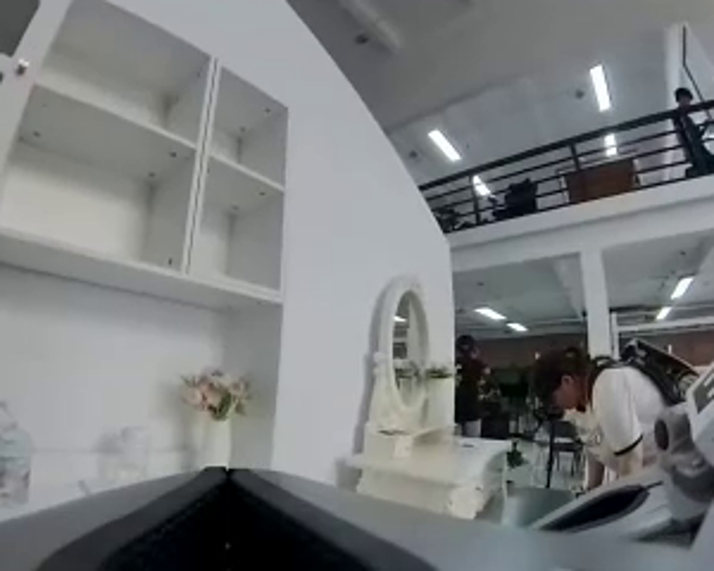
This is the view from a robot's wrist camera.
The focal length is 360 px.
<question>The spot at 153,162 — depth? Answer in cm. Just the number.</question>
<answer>76.1</answer>
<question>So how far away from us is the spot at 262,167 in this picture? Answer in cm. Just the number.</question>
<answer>104.0</answer>
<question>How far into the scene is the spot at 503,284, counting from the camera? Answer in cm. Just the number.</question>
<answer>490.0</answer>
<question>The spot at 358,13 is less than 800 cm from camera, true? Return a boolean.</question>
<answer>True</answer>
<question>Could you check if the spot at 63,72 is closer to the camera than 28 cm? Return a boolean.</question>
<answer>False</answer>
